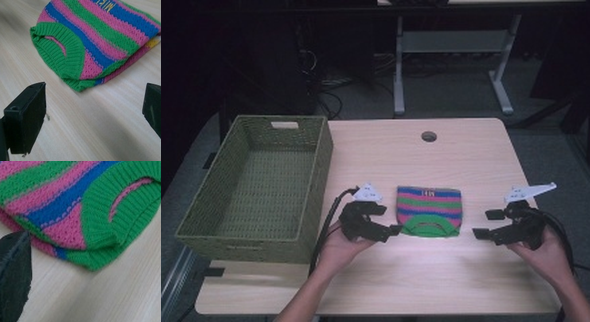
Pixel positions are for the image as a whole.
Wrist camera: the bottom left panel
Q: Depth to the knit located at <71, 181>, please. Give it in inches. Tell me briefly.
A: Measured from the camera, the knit located at <71, 181> is 7.4in away.
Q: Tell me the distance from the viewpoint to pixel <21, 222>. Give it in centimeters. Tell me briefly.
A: Pixel <21, 222> is at a depth of 16.0cm.
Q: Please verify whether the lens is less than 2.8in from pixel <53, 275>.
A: no
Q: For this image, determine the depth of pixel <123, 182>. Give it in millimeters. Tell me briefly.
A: From where the picture was taken, pixel <123, 182> is about 203mm away.
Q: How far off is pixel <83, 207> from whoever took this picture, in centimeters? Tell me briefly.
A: Pixel <83, 207> sits 17.7cm from the camera.
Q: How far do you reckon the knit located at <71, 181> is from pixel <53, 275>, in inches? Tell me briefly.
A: The real-world distance between the knit located at <71, 181> and pixel <53, 275> is approximately 3.0in.
